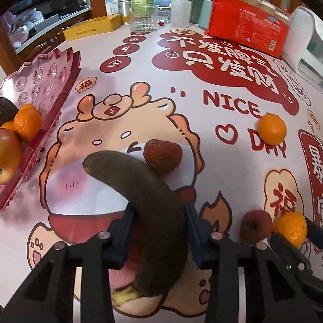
From where the camera sits, does the surface at (234, 186) lie nearer than the pink tray at (42, 82)? (Y/N)
Answer: Y
Check which of the surface at (179, 82) and the surface at (213, 245) is farther from the camera.
Answer: the surface at (179, 82)
the surface at (122, 41) further than 0.1 m from cam
(Y/N)
Answer: Y
